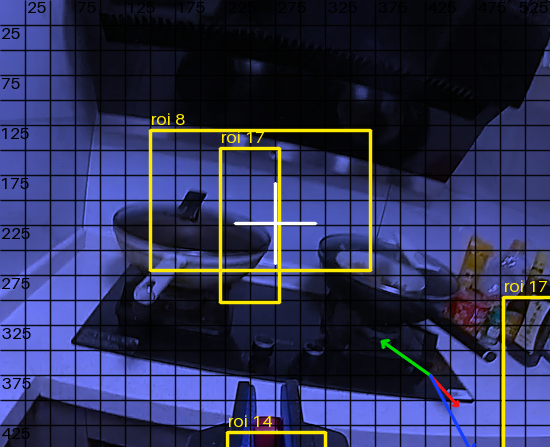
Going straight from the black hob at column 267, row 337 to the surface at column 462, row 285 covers 67.6 cm.
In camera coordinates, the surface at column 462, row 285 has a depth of 116.6 cm.
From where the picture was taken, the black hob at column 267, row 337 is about 77.9 cm away.
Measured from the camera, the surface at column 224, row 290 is 95.5 cm away.
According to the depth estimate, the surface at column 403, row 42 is 73.2 cm from the camera.
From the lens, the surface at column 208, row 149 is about 110.7 cm away.
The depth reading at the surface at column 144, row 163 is 110.5 cm.
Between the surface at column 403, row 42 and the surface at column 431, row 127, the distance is 29.0 cm.
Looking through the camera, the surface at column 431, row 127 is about 96.8 cm away.
